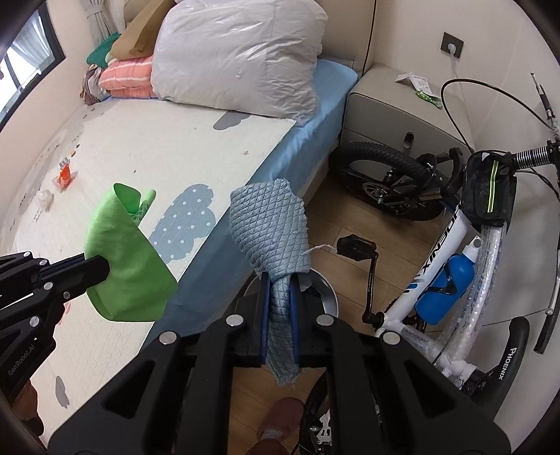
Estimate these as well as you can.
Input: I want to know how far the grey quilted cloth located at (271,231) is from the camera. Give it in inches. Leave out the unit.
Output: 4.6
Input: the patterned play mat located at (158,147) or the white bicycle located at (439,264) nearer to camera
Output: white bicycle
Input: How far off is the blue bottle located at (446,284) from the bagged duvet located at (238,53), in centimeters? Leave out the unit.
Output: 59.8
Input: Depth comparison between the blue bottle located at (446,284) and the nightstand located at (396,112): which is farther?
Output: nightstand
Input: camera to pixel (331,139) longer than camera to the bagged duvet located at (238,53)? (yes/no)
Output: Yes
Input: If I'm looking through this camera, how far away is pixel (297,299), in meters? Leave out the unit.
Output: 0.094
